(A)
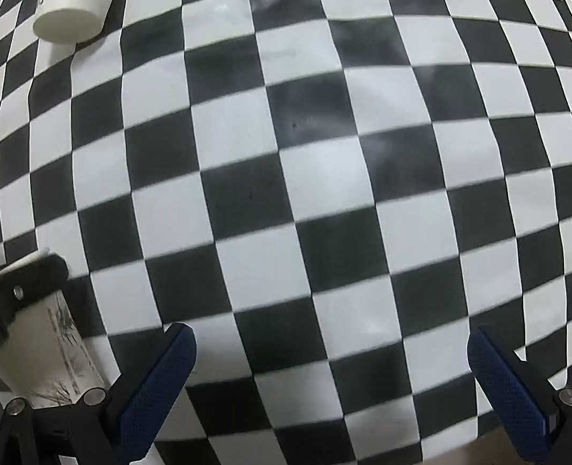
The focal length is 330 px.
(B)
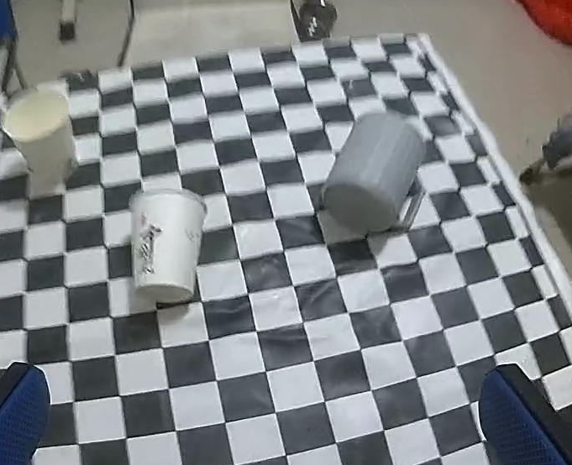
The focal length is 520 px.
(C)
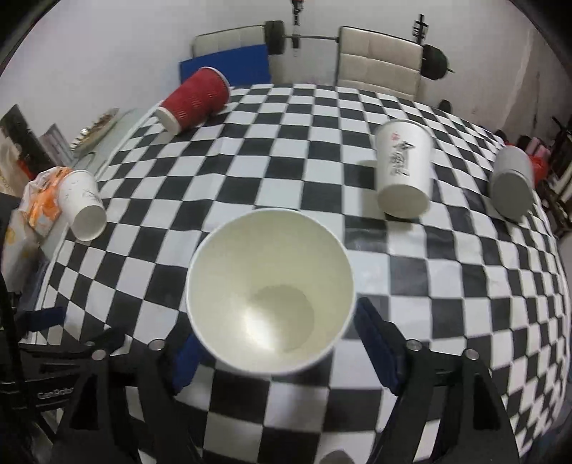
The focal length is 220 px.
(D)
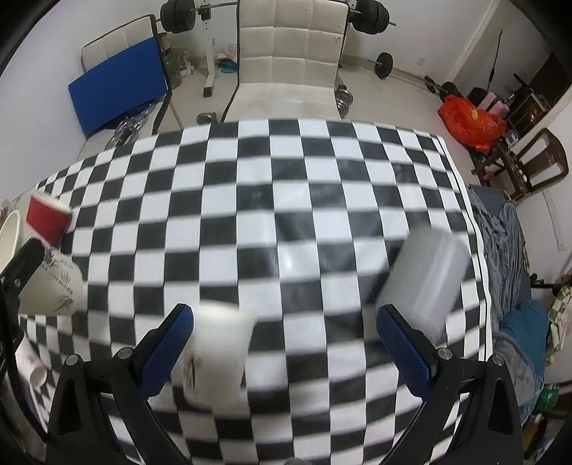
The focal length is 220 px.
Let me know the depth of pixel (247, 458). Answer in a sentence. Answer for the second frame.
The camera is 41.4 cm from pixel (247, 458).
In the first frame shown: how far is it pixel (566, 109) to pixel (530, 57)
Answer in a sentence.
I'd say 4.9 cm.
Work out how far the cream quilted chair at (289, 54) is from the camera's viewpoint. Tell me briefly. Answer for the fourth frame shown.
Somewhere near 61.3 cm.
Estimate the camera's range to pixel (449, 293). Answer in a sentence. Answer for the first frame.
Its depth is about 17.1 cm.
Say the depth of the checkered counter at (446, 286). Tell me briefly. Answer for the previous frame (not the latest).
16.8 cm, roughly.
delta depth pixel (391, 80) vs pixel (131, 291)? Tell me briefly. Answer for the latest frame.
Roughly 135.9 cm.
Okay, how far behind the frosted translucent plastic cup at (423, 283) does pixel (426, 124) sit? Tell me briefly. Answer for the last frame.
Around 122.0 cm, I think.
